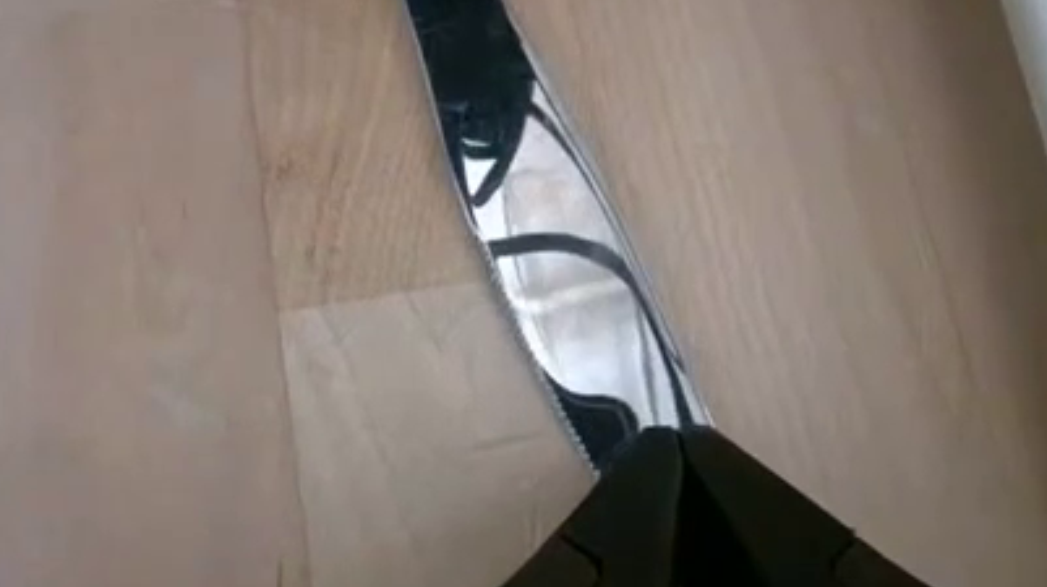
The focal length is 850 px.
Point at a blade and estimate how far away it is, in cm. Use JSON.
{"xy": [573, 283], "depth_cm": 9.1}
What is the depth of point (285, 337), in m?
0.086
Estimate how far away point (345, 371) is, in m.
0.086
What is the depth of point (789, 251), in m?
0.097
